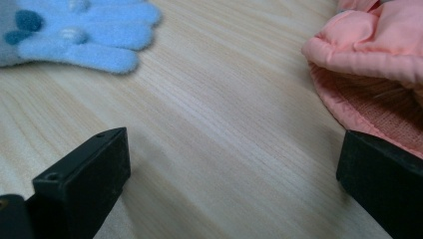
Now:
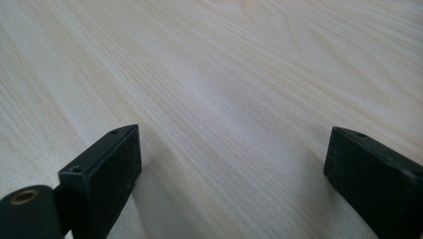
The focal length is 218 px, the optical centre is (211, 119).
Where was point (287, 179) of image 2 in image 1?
[208, 72]
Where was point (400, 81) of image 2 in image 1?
[302, 0]
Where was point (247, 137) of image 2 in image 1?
[176, 48]
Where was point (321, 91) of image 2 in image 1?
[238, 11]
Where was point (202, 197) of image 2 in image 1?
[139, 91]
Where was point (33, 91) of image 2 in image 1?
out of view
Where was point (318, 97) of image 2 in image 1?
[236, 16]
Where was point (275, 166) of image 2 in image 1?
[199, 65]
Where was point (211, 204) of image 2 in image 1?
[147, 94]
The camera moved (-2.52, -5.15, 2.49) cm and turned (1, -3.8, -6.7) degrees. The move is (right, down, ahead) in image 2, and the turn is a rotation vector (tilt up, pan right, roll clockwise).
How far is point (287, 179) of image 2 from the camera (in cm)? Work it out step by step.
In image 1: (208, 72)
Lens distortion: small
Corrected for the turn = (208, 72) rotated by (-1, 3.8, 6.7) degrees = (228, 77)
Shift in y = 77 - 179 = -102 px
Pixels from centre = 77 - 119 = -42 px
Depth = (focal length * move down - pixels from centre * move ahead) / shift = (218 * (-5.15) - (-42) * 2.49) / (-102) = (-1122.7 - (-104.58)) / (-102) = -1018.12 / (-102) = 10.0 cm
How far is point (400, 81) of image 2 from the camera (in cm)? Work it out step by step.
In image 1: (302, 0)
Lens distortion: small
Corrected for the turn = (302, 0) rotated by (-1, 3.8, 6.7) degrees = (332, 14)
Shift in x = 332 - 400 = -68 px
Pixels from centre = 332 - 211 = 121 px
Depth = (focal length * move right - pixels from centre * move ahead) / shift = (218 * (-2.52) - 121 * 2.49) / (-68) = (-549.36 - 301.29) / (-68) = -850.65 / (-68) = 12.5 cm
